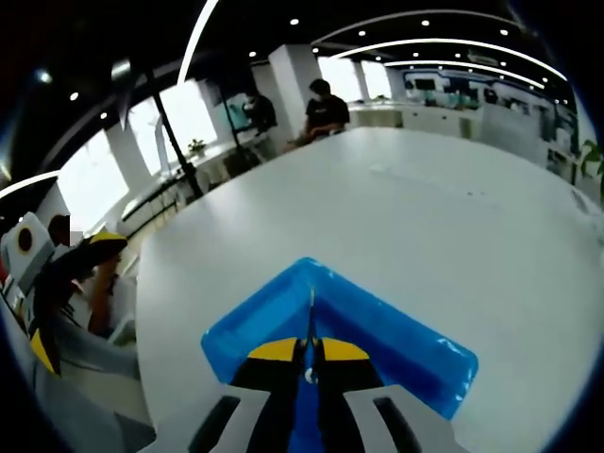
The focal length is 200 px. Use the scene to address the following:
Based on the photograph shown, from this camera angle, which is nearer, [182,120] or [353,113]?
[353,113]

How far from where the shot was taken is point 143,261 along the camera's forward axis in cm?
38.5

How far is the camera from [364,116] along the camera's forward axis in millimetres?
2619

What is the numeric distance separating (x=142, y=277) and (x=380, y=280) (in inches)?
18.16

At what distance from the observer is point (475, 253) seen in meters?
0.186

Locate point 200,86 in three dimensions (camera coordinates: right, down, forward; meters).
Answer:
(-2.135, -3.117, 2.705)

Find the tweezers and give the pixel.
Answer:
(311, 316)

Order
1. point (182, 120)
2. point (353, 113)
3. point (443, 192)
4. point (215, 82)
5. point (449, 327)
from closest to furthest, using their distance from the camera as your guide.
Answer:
point (449, 327)
point (443, 192)
point (215, 82)
point (353, 113)
point (182, 120)

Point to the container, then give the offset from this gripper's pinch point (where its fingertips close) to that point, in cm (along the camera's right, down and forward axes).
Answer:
(387, 332), offset (5.7, 0.8, 0.6)

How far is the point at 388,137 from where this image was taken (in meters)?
0.684

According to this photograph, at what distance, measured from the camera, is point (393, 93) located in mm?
4384

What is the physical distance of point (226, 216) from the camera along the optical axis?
0.430 meters

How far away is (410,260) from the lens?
0.695 feet

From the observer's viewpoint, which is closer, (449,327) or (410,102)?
(449,327)

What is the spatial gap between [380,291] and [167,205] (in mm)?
3908

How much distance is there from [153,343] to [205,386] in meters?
0.122

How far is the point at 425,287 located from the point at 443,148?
1.890 feet

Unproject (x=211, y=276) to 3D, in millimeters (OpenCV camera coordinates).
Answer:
(-143, 55, 276)

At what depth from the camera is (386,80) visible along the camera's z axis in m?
4.175
